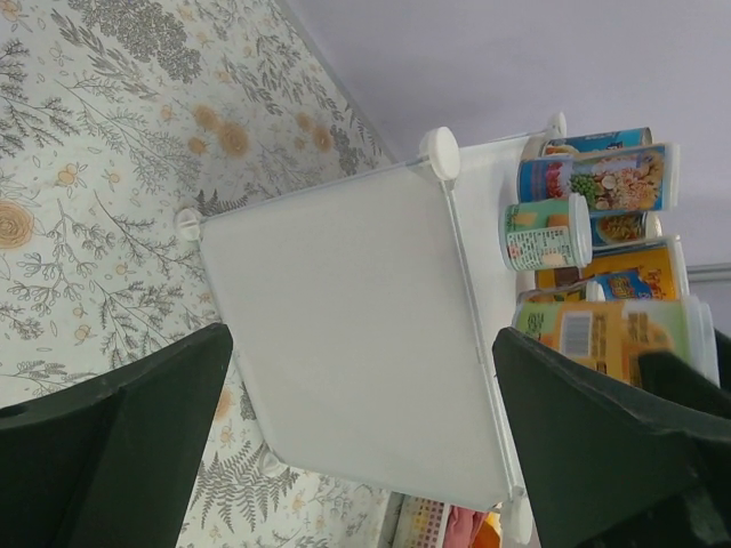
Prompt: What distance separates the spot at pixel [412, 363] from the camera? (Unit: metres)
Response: 0.373

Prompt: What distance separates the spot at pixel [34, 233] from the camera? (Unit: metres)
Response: 0.371

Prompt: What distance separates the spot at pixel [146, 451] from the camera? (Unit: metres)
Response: 0.099

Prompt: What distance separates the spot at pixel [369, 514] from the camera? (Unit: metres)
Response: 0.698

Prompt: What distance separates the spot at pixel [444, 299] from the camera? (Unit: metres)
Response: 0.336

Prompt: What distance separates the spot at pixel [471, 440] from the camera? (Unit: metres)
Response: 0.365

